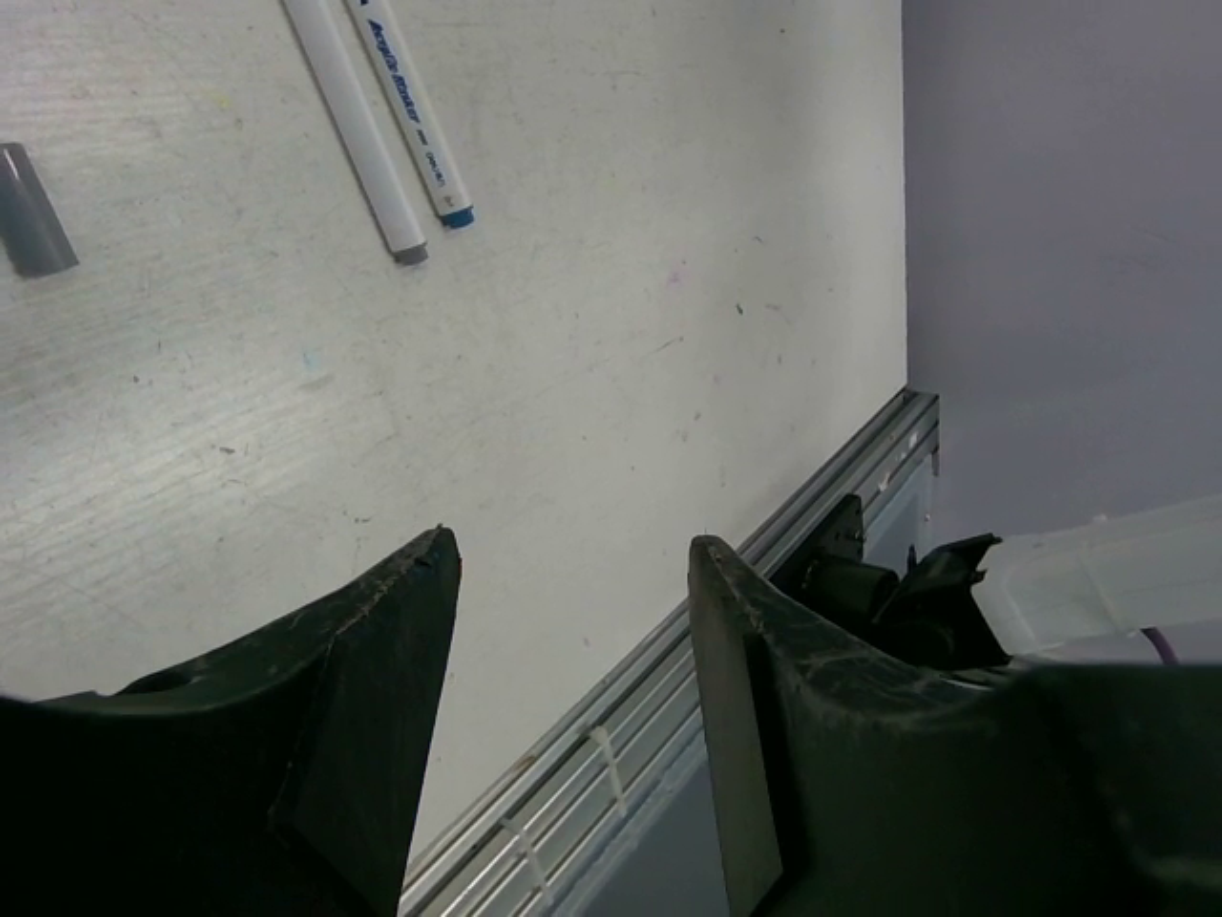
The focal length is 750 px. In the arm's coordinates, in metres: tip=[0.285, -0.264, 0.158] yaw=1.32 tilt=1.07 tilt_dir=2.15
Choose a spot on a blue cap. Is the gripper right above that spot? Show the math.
Blue cap: at (461, 218)
Where the gripper would land: (235, 466)
Error right in the picture ~ 0.085 m
Error up in the picture ~ 0.084 m
Picture right, in the arm's axes = (cos(yaw), sin(yaw)) = (cos(1.32), sin(1.32)) = (0.248, 0.969)
Picture up, in the arm's axes = (-sin(yaw), cos(yaw)) = (-0.969, 0.248)
Move = error right * picture right + error up * picture up = 0.085 * (0.248, 0.969) + 0.084 * (-0.969, 0.248) = (-0.060, 0.103) m
Goal = tip + move = (0.285, -0.264) + (-0.060, 0.103) = (0.225, -0.161) m
Distance to move = sqrt((-0.060)**2 + 0.103**2) = 0.119 m
Lined up (within 0.02 m)? 0.119 >= 0.02, so no
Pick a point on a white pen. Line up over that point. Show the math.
White pen: at (396, 234)
Where the gripper would land: (235, 466)
Error right in the picture ~ 0.058 m
Error up in the picture ~ 0.076 m
Picture right, in the arm's axes = (cos(yaw), sin(yaw)) = (cos(1.32), sin(1.32)) = (0.248, 0.969)
Picture up, in the arm's axes = (-sin(yaw), cos(yaw)) = (-0.969, 0.248)
Move = error right * picture right + error up * picture up = 0.058 * (0.248, 0.969) + 0.076 * (-0.969, 0.248) = (-0.059, 0.075) m
Goal = tip + move = (0.285, -0.264) + (-0.059, 0.075) = (0.226, -0.189) m
Distance to move = sqrt((-0.059)**2 + 0.075**2) = 0.095 m
Lined up already (within 0.02 m)? 0.095 >= 0.02, so no
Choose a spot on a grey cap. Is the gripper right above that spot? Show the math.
Grey cap: at (35, 239)
Where the gripper would land: (235, 466)
Error right in the picture ~ -0.049 m
Error up in the picture ~ 0.066 m
Picture right, in the arm's axes = (cos(yaw), sin(yaw)) = (cos(1.32), sin(1.32)) = (0.248, 0.969)
Picture up, in the arm's axes = (-sin(yaw), cos(yaw)) = (-0.969, 0.248)
Move = error right * picture right + error up * picture up = -0.049 * (0.248, 0.969) + 0.066 * (-0.969, 0.248) = (-0.076, -0.031) m
Goal = tip + move = (0.285, -0.264) + (-0.076, -0.031) = (0.209, -0.295) m
Distance to move = sqrt((-0.076)**2 + (-0.031)**2) = 0.082 m
Lined up (within 0.02 m)? 0.082 >= 0.02, so no
